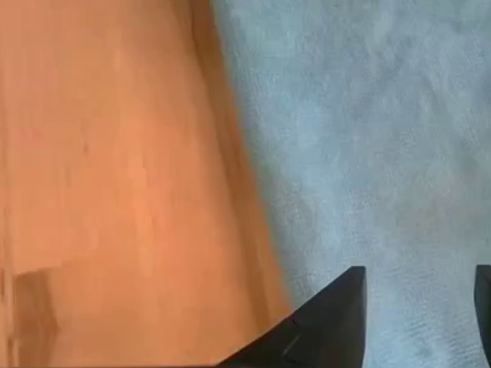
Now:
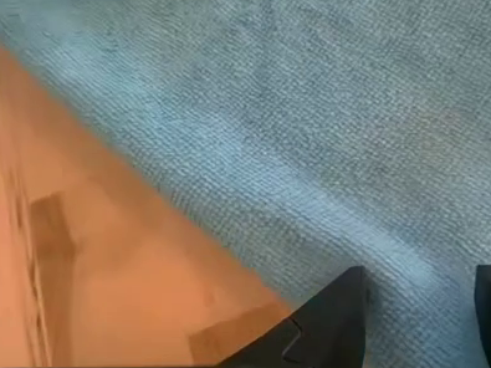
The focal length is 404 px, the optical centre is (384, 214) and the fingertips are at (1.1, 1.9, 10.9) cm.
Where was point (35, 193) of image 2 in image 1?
[21, 267]
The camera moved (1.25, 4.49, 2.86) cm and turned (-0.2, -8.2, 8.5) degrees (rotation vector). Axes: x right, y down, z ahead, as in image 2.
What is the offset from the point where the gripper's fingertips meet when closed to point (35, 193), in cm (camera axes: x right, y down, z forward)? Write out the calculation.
Same point in image 1: (21, 267)
Lens distortion: small
Corrected for the turn = (21, 267) rotated by (0.2, 8.2, -8.5) degrees = (124, 304)
Shift in y = 304 − 193 = 111 px
Pixels from centre = 304 − 214 = 90 px
Depth = (focal length × move down − pixels from centre × move ahead) ÷ shift = (404 × 4.49 − 90 × 2.86) ÷ 111 = (1813.96 − 257.4) ÷ 111 = 1556.56 ÷ 111 = 14.0 cm
Right of the camera ≈ -12.3 cm
Down from the camera ≈ -0.7 cm
From the fingertips = (right, down, depth) − fingertips = (-12.3, -0.7, 14.0) − (1.1, 1.9, 10.9) = (-13.4, -2.6, 3.1) cm
Would the fingertips close on that exact spot? no
